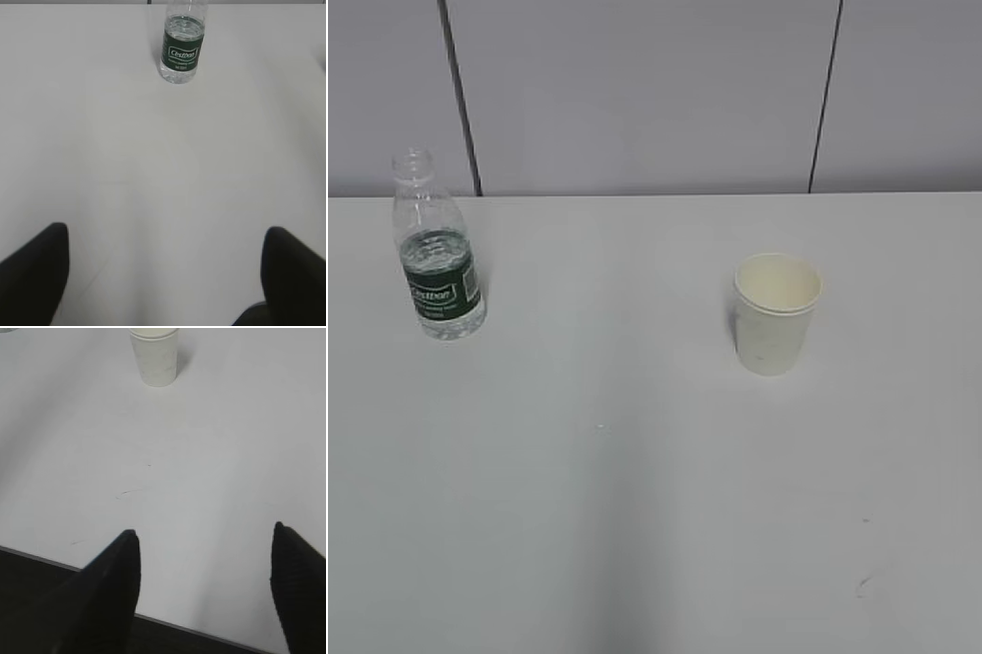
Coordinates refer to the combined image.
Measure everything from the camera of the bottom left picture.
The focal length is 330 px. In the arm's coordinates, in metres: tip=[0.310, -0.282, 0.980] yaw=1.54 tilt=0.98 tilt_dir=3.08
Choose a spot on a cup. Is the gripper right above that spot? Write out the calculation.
Cup: at (154, 354)
Going straight down, the gripper lands at: (189, 631)
Offset right in the picture ≈ -0.052 m
Offset up in the picture ≈ 0.329 m
Picture right, in the arm's axes = (cos(yaw), sin(yaw)) = (cos(1.54), sin(1.54)) = (0.031, 1.000)
Picture up, in the arm's axes = (-sin(yaw), cos(yaw)) = (-1.000, 0.031)
Move = offset right · picture right + offset up · picture up = -0.052 · (0.031, 1.000) + 0.329 · (-1.000, 0.031) = (-0.331, -0.042) m
Goal = tip + move = (0.310, -0.282) + (-0.331, -0.042) = (-0.021, -0.324) m
Distance to move = √((-0.331)² + (-0.042)²) = 0.334 m
Lined up (within 0.02 m)? 0.334 ≥ 0.02, so no
